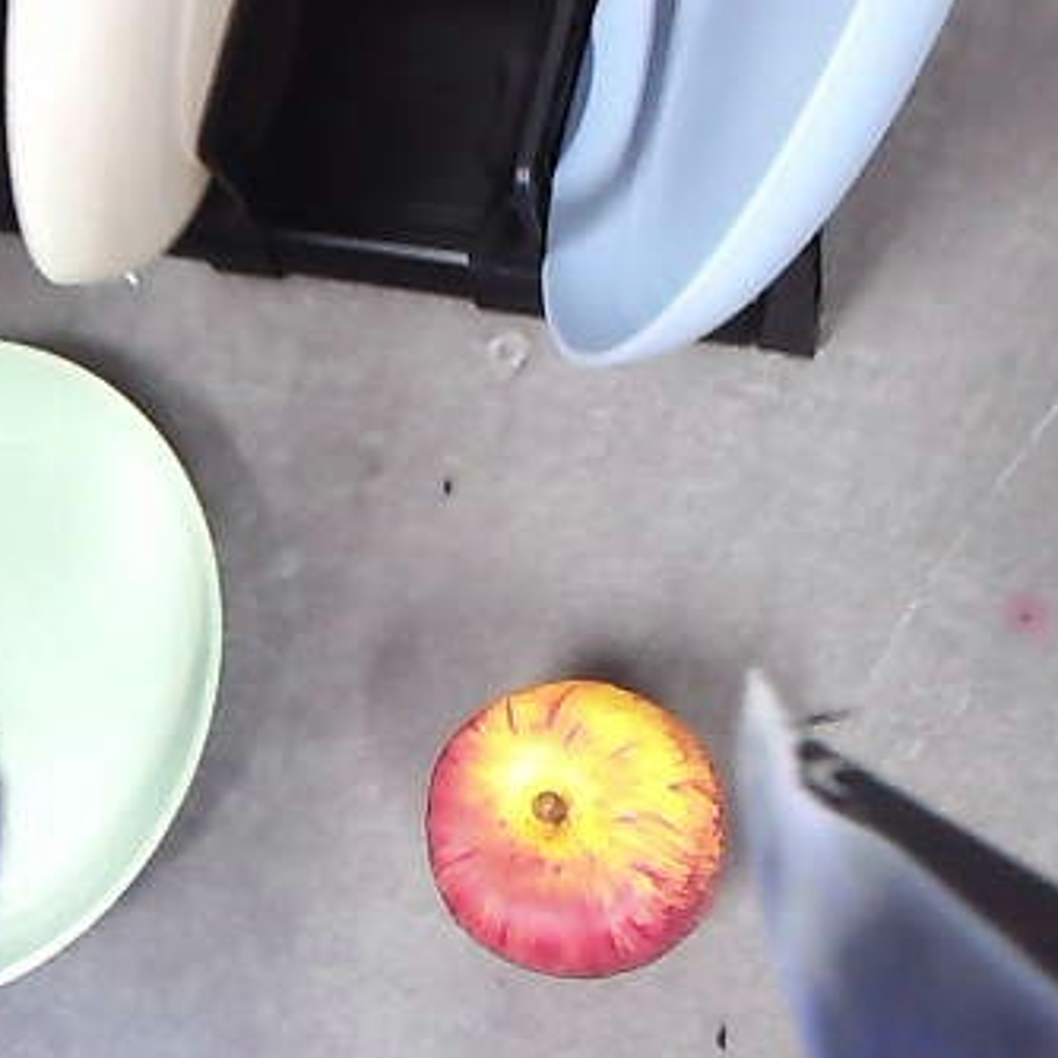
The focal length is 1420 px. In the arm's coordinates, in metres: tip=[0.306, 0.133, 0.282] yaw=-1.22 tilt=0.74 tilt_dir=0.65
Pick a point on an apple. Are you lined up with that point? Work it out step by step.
Apple: at (581, 828)
Where the gripper would land if it went straight down: (615, 882)
Gap right in the image ~ -0.007 m
Gap up in the image ~ 0.012 m
Image right, in the arm's axes = (cos(yaw), sin(yaw)) = (cos(-1.22), sin(-1.22)) = (0.344, -0.939)
Image up, in the arm's axes = (-sin(yaw), cos(yaw)) = (0.939, 0.344)
Move = gap right * image right + gap up * image up = -0.007 * (0.344, -0.939) + 0.012 * (0.939, 0.344) = (0.009, 0.011) m
New position = tip + move = (0.306, 0.133) + (0.009, 0.011) = (0.315, 0.144) m
Distance to move = sqrt(0.009**2 + 0.011**2) = 0.014 m
Lined up (within 0.02 m)? 0.014 < 0.02, so yes
